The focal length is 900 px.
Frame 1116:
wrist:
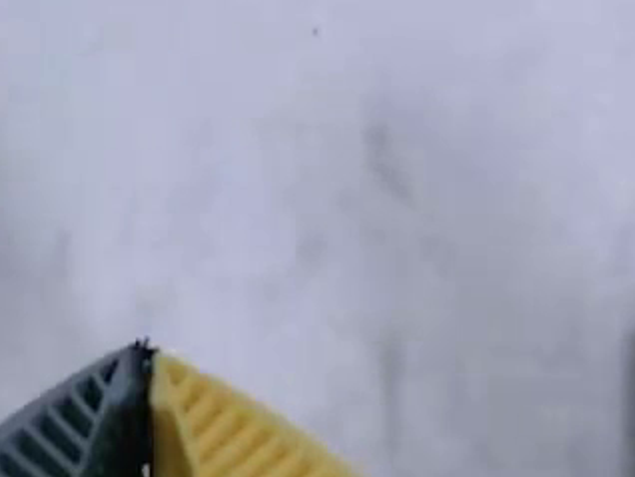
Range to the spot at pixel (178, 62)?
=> 6.6 inches
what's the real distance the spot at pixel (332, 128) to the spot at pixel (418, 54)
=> 0.9 inches
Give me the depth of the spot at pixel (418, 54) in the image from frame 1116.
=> 6.9 inches
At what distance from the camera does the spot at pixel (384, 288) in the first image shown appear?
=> 6.8 inches
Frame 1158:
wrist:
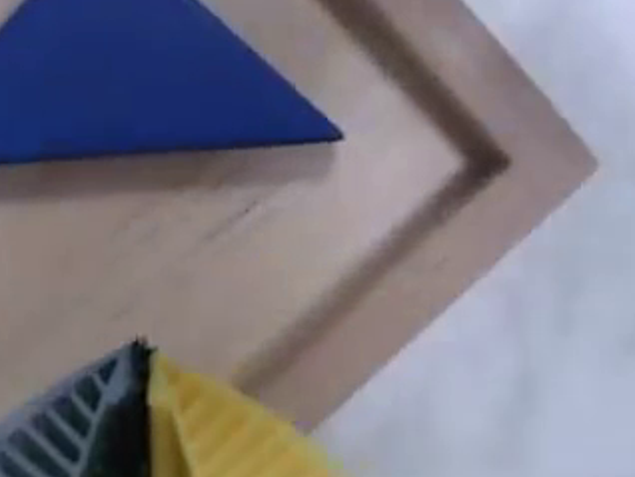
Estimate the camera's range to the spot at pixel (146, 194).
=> 5.6 inches
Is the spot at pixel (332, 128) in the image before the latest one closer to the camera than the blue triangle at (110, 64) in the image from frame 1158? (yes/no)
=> no
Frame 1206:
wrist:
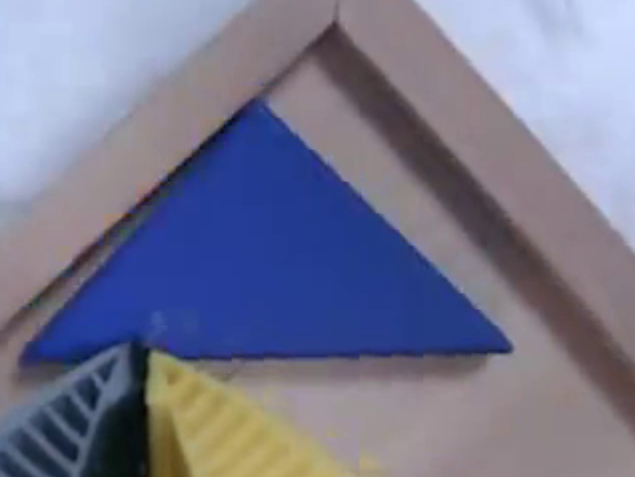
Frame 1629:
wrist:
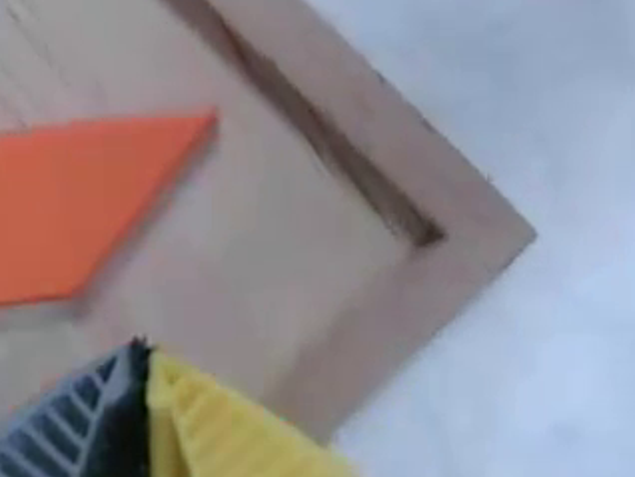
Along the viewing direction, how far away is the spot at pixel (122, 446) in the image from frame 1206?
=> 4.5 inches
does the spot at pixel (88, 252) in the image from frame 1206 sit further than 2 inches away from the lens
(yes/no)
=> yes
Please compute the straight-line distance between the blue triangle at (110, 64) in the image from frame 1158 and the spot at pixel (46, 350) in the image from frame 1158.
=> 1.8 inches
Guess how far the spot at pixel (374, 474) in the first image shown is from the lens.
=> 6.7 inches
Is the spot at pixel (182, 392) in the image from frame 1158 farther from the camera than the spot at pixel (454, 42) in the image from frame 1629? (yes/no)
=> no
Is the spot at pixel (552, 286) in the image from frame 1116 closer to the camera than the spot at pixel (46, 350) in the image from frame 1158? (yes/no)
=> no
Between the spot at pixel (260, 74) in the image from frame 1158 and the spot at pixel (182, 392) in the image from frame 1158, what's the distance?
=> 2.0 inches
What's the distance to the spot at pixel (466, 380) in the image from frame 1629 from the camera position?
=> 6.0 inches
